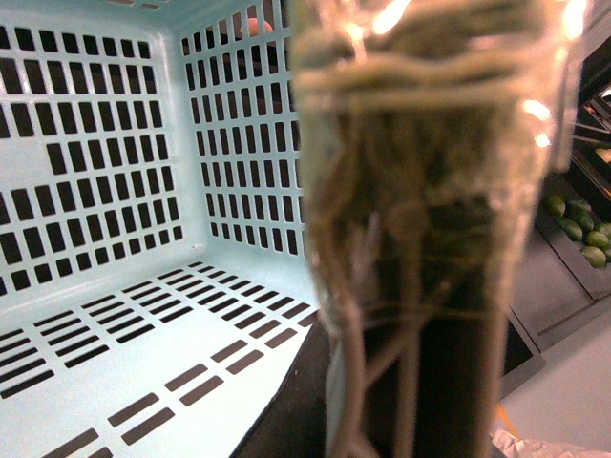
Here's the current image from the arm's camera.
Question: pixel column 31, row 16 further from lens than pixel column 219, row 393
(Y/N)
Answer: Y.

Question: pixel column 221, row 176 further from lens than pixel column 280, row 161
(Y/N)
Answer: Y.

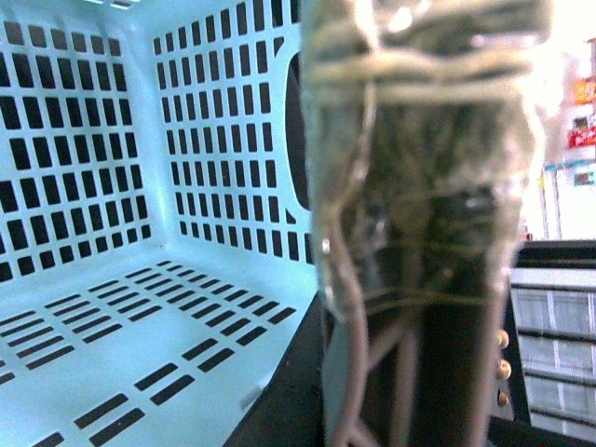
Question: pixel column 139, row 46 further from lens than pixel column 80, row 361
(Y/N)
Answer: Y.

